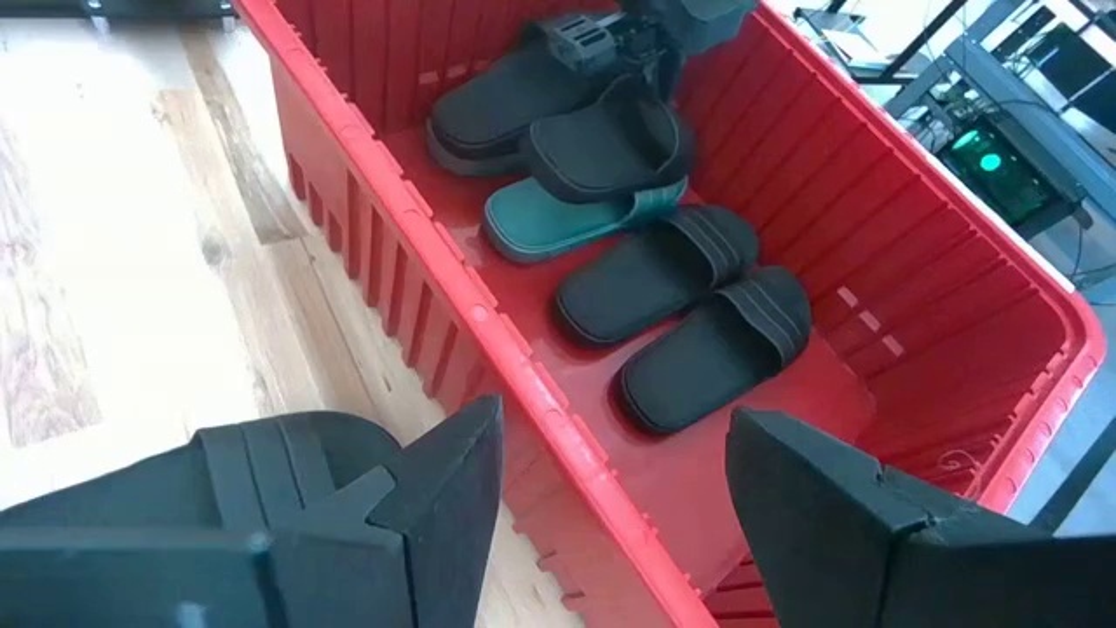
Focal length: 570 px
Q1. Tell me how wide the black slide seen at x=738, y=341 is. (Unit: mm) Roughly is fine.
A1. The black slide seen at x=738, y=341: about 88 mm.

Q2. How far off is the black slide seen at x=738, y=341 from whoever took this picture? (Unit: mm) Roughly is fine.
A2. Its depth is about 534 mm.

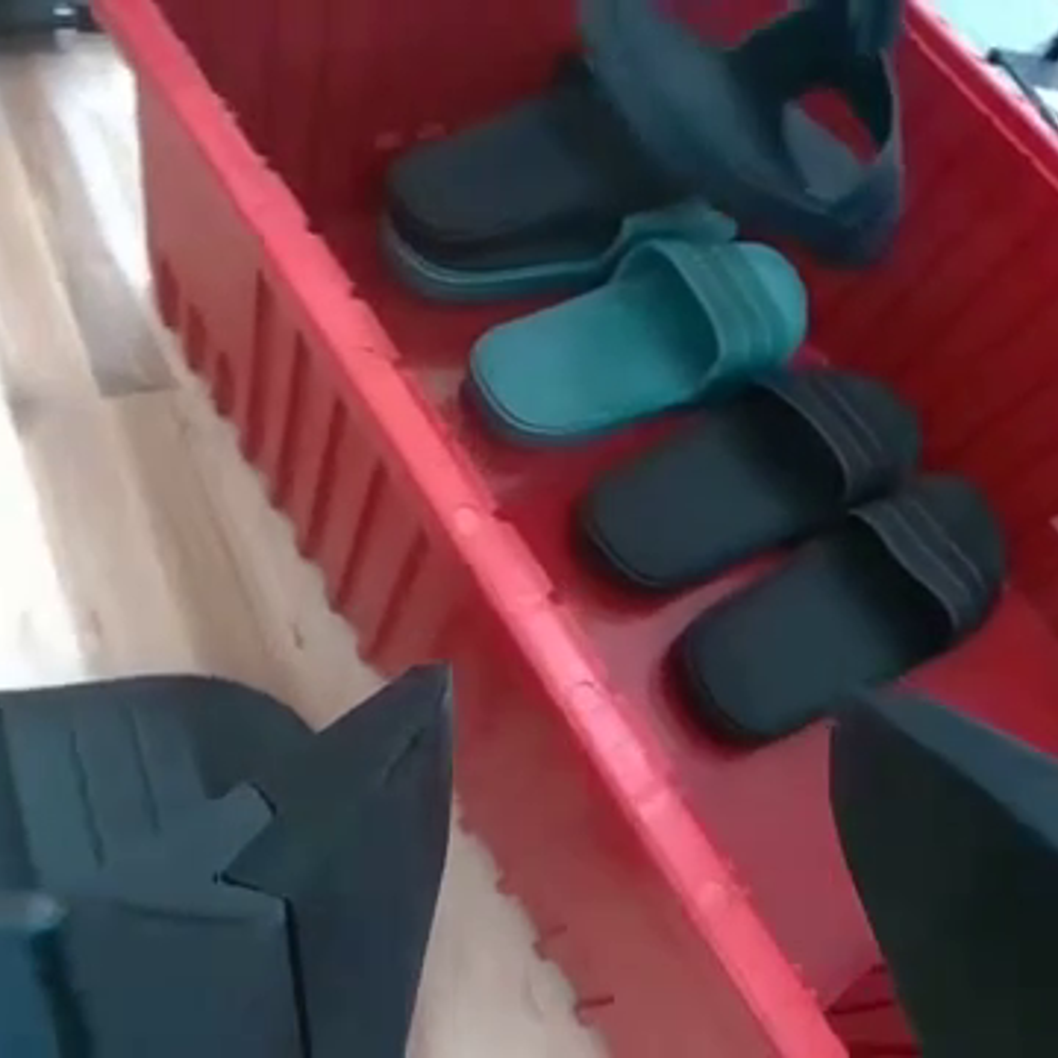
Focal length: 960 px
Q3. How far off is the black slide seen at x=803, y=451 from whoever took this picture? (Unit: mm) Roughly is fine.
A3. Its depth is about 559 mm.

